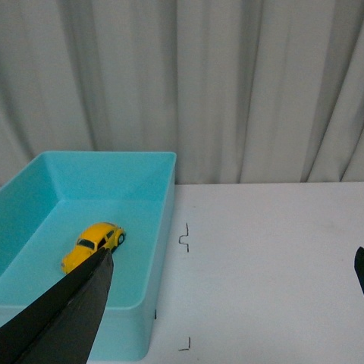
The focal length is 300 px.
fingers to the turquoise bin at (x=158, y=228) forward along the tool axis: 198 mm
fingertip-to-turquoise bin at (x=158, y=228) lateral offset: left: 58 mm
